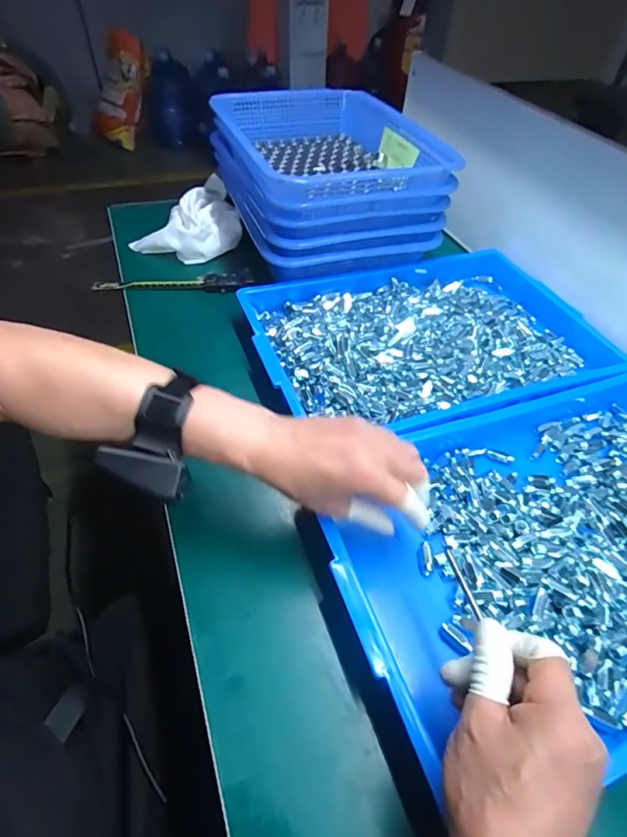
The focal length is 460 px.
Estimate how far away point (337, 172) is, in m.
0.636
